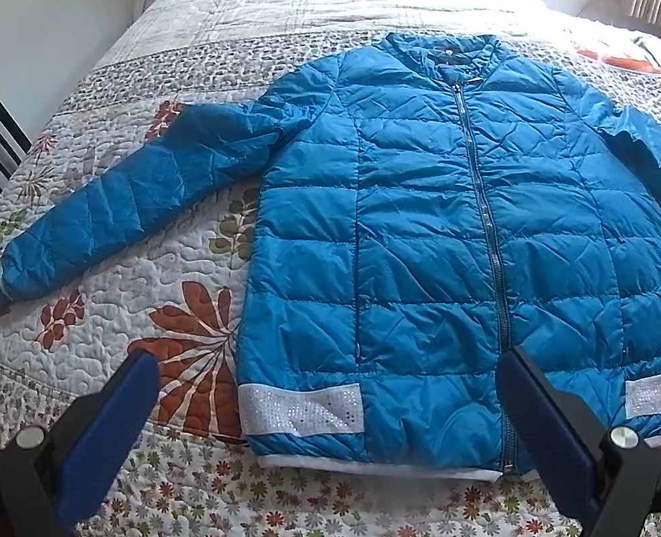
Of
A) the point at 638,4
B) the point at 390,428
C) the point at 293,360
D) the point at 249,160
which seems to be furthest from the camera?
the point at 638,4

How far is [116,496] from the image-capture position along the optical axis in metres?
0.283

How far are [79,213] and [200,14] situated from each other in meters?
0.558

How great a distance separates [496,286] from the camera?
0.327 metres

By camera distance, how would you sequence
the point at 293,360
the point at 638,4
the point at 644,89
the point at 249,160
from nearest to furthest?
the point at 293,360, the point at 249,160, the point at 644,89, the point at 638,4

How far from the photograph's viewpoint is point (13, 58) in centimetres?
84.4

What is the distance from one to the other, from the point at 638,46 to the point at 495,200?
144.3 cm

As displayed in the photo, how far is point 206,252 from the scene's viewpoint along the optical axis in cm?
40.6

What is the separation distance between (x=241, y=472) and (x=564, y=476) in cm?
27.5

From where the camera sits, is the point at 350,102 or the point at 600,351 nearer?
the point at 600,351

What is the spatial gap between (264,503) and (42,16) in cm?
147.6

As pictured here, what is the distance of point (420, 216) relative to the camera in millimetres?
370

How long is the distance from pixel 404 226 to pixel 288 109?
21.2cm

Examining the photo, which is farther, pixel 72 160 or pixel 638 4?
pixel 638 4

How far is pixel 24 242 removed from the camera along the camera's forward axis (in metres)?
0.421

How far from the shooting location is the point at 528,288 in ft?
1.054

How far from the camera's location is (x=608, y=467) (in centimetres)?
6.4

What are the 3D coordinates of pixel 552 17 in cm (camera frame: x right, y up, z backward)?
(44.7, 49.3, -62.0)

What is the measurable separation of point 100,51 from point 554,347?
169.7 centimetres

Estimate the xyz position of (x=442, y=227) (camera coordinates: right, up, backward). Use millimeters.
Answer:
(101, 36, -360)

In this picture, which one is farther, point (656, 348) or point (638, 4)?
point (638, 4)

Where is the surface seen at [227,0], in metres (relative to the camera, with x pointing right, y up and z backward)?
(-0.229, 0.588, -0.750)

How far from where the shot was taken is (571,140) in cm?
41.0
